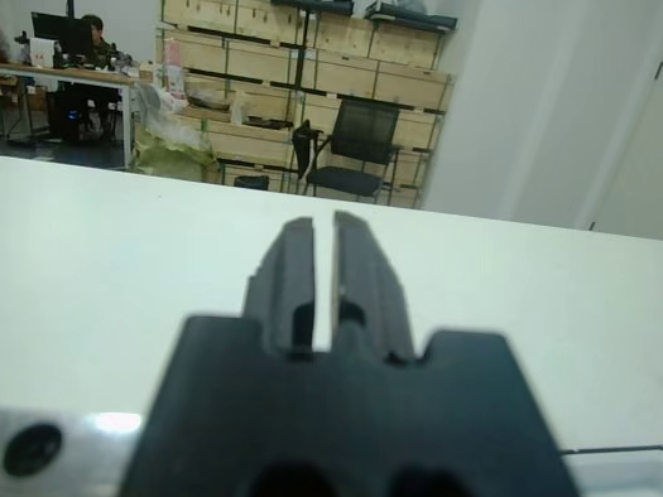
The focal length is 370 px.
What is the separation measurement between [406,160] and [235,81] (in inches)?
53.97

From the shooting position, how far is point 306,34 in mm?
2672

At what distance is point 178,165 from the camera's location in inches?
90.75

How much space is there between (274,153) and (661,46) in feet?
8.375

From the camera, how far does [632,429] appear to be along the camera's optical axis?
27.2cm

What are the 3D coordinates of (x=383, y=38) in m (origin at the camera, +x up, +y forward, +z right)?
(1.529, 2.746, 0.375)

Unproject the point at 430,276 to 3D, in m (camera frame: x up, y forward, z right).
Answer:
(-0.035, 0.466, 0.122)

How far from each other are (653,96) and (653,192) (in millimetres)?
633

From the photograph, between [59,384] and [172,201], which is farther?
[172,201]

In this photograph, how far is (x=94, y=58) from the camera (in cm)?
286.2

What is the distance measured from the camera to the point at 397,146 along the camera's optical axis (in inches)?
105.87

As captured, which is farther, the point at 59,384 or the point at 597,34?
the point at 597,34

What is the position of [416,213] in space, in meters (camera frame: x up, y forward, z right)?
(0.068, 0.736, 0.165)

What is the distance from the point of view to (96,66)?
2888mm

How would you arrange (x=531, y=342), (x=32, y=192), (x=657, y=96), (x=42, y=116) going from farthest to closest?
1. (x=42, y=116)
2. (x=657, y=96)
3. (x=32, y=192)
4. (x=531, y=342)

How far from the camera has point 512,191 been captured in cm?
269.7

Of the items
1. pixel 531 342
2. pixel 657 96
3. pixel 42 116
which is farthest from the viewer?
pixel 42 116

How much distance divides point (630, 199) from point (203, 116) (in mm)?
2859

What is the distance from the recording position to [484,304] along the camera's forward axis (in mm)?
421

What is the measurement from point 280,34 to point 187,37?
65.6 cm

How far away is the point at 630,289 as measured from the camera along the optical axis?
535 mm

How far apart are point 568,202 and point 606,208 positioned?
0.225 meters

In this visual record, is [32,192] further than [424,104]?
No
